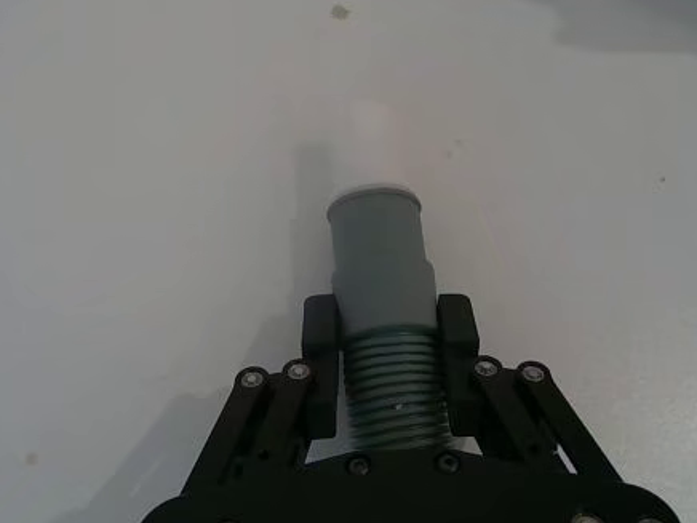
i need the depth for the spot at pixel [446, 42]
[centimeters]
That's 22 centimeters.
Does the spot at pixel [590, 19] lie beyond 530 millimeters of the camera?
No.
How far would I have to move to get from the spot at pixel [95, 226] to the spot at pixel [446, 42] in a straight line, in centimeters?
Roughly 13 centimeters.
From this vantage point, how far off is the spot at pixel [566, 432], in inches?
5 inches or so.
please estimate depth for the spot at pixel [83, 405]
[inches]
The camera is 7 inches from the spot at pixel [83, 405].
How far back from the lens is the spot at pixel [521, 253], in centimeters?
Roughly 19 centimeters.
